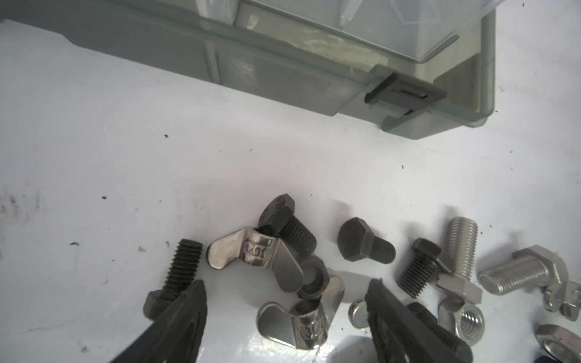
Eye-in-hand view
left/right + up/down from the gripper axis to the silver wing nut at (298, 324)
Report lengths in centimetres.
Right by 1 cm / down by 3 cm

Current distance from fingertips to the black screw at (179, 269)? Report lengths in centimetres.
5 cm

Give the depth of the silver wing nut at (298, 324) relative to the camera. Report lengths in centimetres.
11 cm

